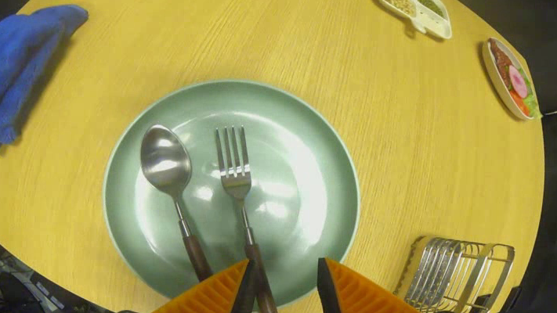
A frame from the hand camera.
Q: Need depth of the round wooden counter at [292, 28] from the camera. Roughly is fine. Use a full sentence.
A: The distance from the camera to the round wooden counter at [292, 28] is 260 mm.
Q: Which is nearest the camera out of the green plate at [324, 185] and the spoon at [167, 165]? Use a full sentence.
A: In the depth comparison of the green plate at [324, 185] and the spoon at [167, 165], the closer one is the spoon.
Q: Is the spot at [377, 124] more in the foreground than the spot at [190, 274]? Return a boolean.
A: false
Q: From the spoon at [167, 165], how far is the spot at [128, 30]? Roughly is fine. Use a full sentence.
A: The spoon at [167, 165] and the spot at [128, 30] are 196 mm apart.
Q: Of the two, the spot at [188, 210] and the spot at [434, 40], which one is farther back? Use a full sentence.
A: Comparing how far the spot at [188, 210] and the spot at [434, 40] are from the camera, the farther is the spot at [434, 40].
Q: How far is the spot at [182, 90] from me, looking through this camera? Roughly is fine. Use a full sentence.
A: The spot at [182, 90] has a depth from the camera of 181 mm.
